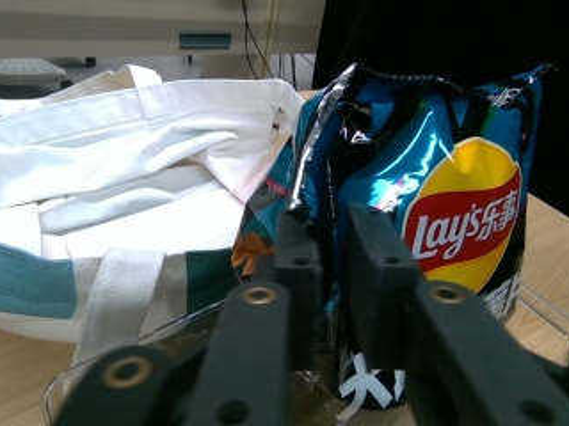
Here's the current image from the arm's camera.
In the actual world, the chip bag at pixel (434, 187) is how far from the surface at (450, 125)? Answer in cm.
Around 2.1 centimeters.
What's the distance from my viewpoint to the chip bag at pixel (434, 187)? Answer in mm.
Close to 122 millimeters.
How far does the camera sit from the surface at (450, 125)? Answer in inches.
About 4.9 inches.
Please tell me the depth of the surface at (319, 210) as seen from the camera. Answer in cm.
It's about 11.0 centimeters away.
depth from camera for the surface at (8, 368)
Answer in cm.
Approximately 22.5 centimeters.
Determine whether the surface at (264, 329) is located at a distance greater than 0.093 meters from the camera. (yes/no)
No.
